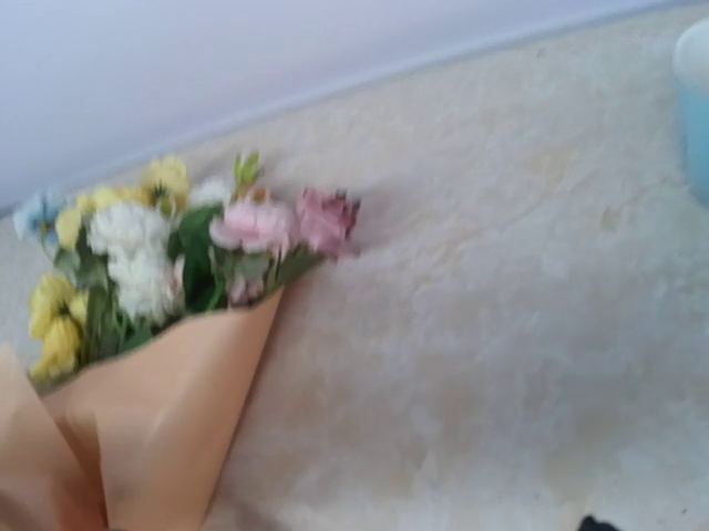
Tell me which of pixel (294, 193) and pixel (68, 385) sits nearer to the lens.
pixel (68, 385)
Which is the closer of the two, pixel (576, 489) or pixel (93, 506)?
pixel (576, 489)
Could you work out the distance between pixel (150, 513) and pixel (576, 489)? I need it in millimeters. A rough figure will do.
249 millimetres
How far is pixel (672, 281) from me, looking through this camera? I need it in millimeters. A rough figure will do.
324 millimetres
